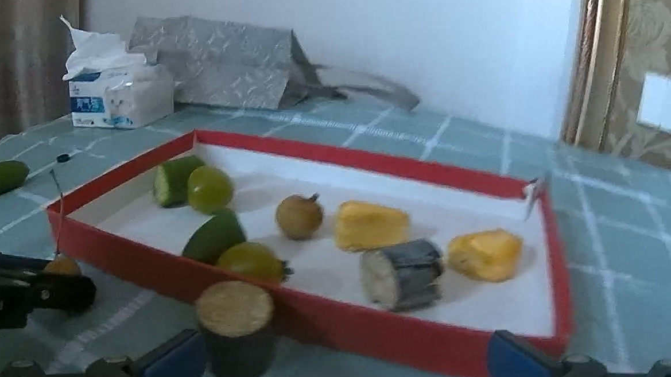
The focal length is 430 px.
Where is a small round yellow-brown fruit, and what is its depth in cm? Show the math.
Pixel: (299, 216)
Edge pixels: (275, 218), (323, 216)
Size in pixels = √((323 - 275)² + (218 - 216)²) = 48 px
Physical size ≈ 3.2 cm
Distance = focal length × physical size / size in pixels = 430 × 3.2 / 48 = 28.7 cm
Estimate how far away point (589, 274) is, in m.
0.273
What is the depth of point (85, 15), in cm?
97.5
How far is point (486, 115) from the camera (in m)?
0.771
